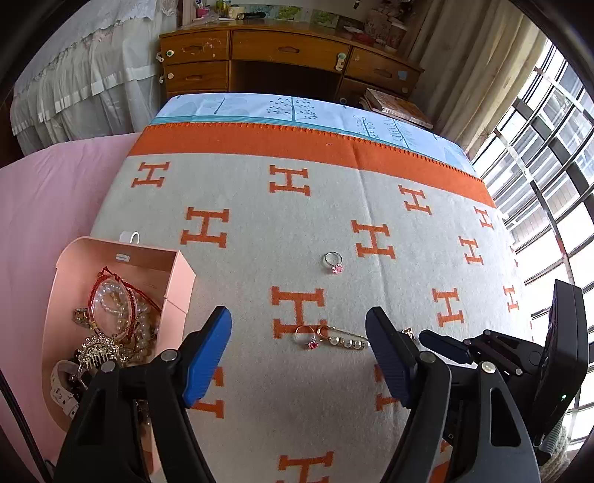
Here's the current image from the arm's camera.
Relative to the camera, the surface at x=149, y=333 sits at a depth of 14.9 cm.
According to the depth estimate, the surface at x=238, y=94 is 34.2 cm from the camera.
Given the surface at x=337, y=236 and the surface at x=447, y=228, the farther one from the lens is the surface at x=447, y=228.
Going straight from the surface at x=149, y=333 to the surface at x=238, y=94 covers 40.6 cm.
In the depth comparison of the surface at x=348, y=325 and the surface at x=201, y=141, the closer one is the surface at x=348, y=325.
